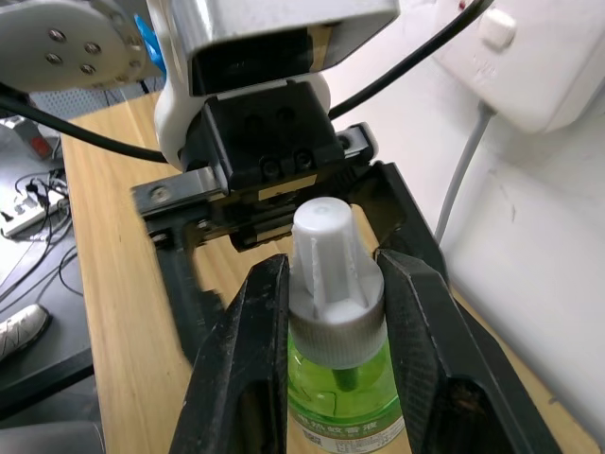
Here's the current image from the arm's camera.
Q1. distance from camera to the white screw cap?
A1. Approximately 8.5 cm.

Q2. What's the range from the camera to the surface at [169, 290]?
A2. Approximately 11.2 cm.

Q3. Estimate the camera's range to the surface at [81, 155].
A3. Approximately 50.0 cm.

